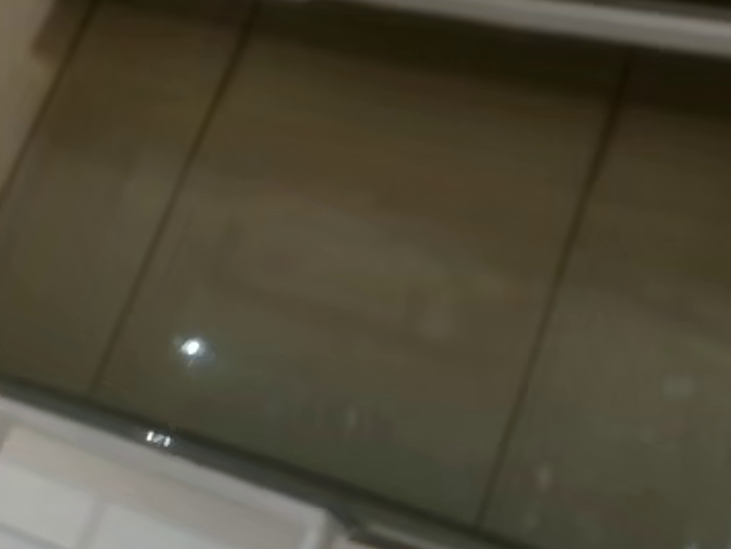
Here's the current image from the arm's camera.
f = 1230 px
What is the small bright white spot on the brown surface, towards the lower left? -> a reflection of a light
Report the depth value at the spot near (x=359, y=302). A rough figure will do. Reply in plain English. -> Around 15in.
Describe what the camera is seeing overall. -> The view is a blurry, tilted close-up of a large dark brown surface crossed by thin dark lines that divide it into panels. Pale edges run along the top and the lower left, and a whitish area fills the bottom left corner. No loose items can be clearly made out on the surface.
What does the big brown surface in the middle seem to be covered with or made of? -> glass or something similarly glossy
